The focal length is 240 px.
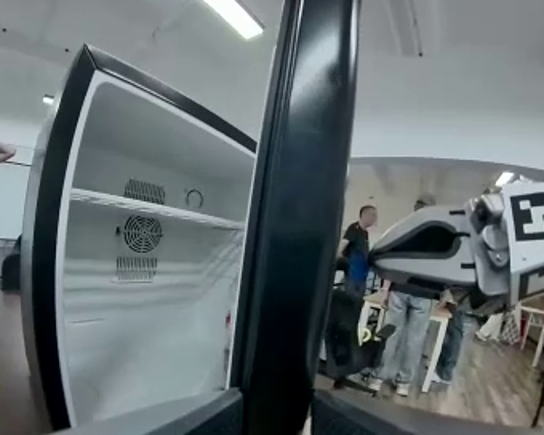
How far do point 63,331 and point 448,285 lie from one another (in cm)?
37.6

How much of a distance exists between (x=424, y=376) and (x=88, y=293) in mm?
2556

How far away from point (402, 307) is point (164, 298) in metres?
1.749

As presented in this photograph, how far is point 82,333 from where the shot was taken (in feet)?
1.076

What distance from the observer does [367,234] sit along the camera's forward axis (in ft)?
9.796

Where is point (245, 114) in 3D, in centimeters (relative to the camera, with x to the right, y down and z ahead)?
(-39.2, -155.7, 362.5)

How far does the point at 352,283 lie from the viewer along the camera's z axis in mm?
2800

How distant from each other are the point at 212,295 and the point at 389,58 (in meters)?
3.277

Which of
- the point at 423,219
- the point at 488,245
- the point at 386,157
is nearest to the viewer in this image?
the point at 488,245

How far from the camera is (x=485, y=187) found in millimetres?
4231

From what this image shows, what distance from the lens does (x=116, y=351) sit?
1.237 feet

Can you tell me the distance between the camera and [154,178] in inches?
18.53

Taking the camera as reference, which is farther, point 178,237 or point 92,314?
point 178,237

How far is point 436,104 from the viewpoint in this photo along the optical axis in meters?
2.239

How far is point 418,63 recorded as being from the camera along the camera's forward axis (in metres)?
2.369

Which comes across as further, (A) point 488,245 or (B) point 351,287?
(B) point 351,287

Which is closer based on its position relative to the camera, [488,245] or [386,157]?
[488,245]

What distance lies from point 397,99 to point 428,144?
64.1cm

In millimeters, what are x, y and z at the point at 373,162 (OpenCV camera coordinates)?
(1129, -651, 2651)

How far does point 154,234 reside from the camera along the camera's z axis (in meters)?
0.470

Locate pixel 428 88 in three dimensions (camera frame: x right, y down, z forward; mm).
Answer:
(1640, -1466, 2300)

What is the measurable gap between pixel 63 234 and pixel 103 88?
0.155 m

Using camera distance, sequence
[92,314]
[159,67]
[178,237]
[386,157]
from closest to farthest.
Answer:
[92,314]
[178,237]
[386,157]
[159,67]
